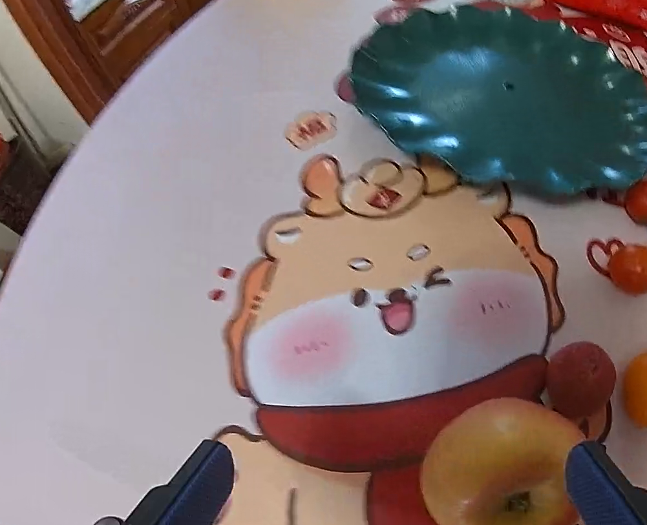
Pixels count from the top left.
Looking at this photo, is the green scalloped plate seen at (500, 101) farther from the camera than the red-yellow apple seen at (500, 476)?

Yes

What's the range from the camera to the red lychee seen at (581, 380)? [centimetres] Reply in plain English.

Along the camera's viewing axis, the red lychee seen at (581, 380) is 13.5 centimetres out.

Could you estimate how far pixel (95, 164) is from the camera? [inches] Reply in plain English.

Relative to the camera, pixel (95, 164) sits at a depth of 13.2 inches.

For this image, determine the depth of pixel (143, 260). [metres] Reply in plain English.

The distance between the lens and pixel (143, 260) is 0.255 metres.

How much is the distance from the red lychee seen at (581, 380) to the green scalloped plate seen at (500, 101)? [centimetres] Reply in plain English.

The real-world distance between the red lychee seen at (581, 380) and the green scalloped plate seen at (500, 101) is approximately 20.5 centimetres.

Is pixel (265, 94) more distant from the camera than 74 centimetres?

No

